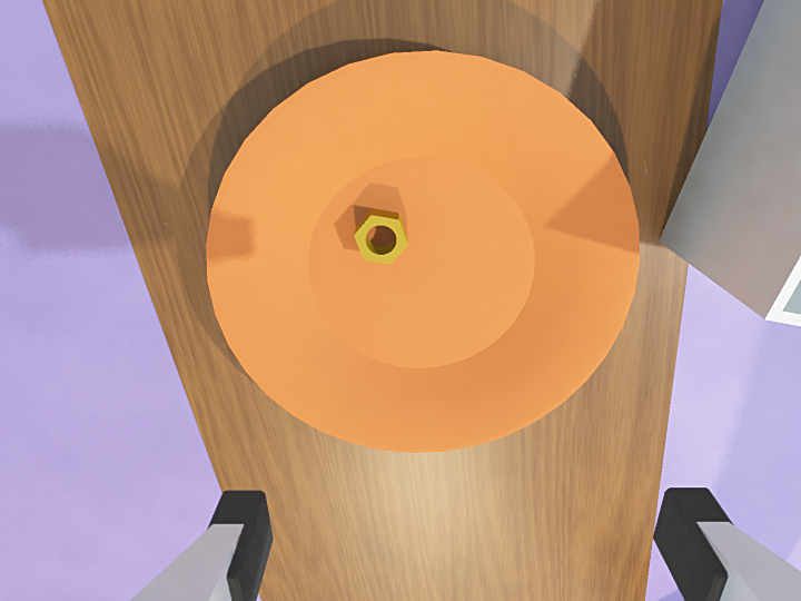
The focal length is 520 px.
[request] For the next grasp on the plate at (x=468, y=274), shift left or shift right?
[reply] right
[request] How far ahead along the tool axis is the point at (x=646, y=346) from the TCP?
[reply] 5.5 inches
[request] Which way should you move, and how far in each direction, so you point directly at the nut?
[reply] left: 0.9 inches / up: 0.4 inches
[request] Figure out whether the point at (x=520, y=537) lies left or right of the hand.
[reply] right
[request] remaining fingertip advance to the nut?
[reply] 5.0 inches
